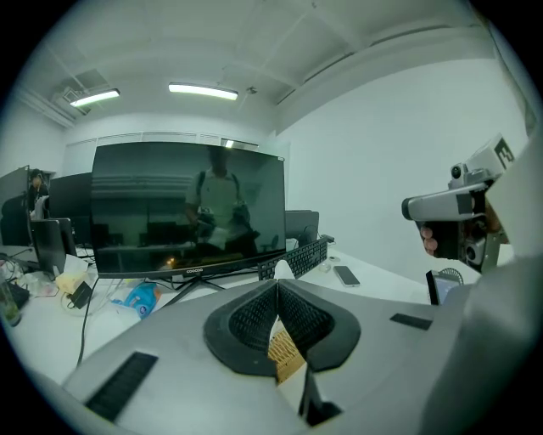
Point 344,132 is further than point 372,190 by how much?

0.19 metres

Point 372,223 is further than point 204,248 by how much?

0.81 metres

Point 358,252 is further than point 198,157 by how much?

0.95 metres

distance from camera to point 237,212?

0.38 metres

